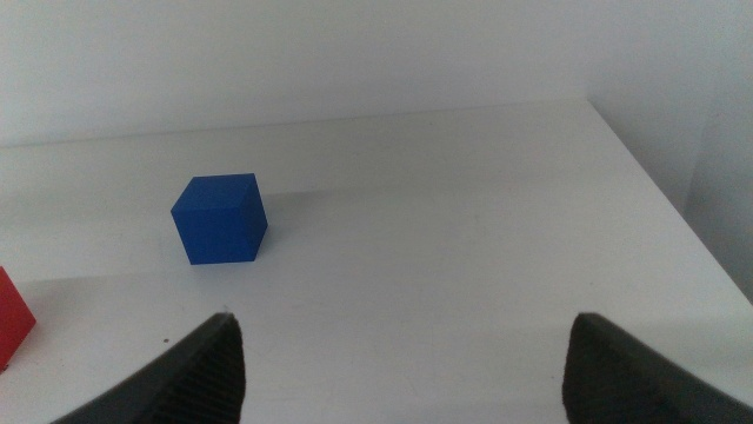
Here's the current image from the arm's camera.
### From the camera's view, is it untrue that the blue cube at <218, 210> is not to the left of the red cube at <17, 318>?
No

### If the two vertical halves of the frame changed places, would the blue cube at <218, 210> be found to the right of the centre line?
Yes

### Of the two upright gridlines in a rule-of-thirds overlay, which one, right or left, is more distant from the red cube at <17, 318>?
Right

